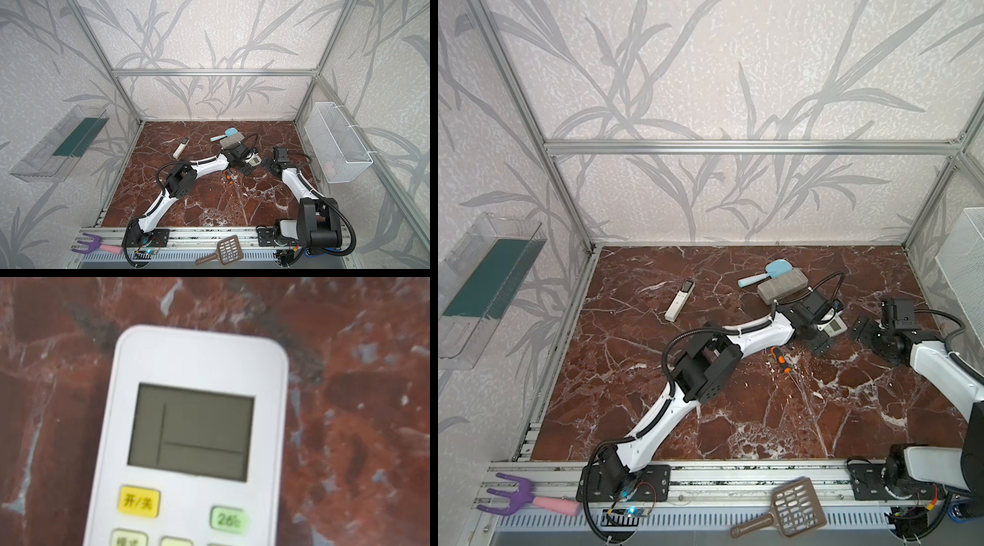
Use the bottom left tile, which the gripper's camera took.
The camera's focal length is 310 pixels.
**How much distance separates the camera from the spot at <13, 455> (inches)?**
4

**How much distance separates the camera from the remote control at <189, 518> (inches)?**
4

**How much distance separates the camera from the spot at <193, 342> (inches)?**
4

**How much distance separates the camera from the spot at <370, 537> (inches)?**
4

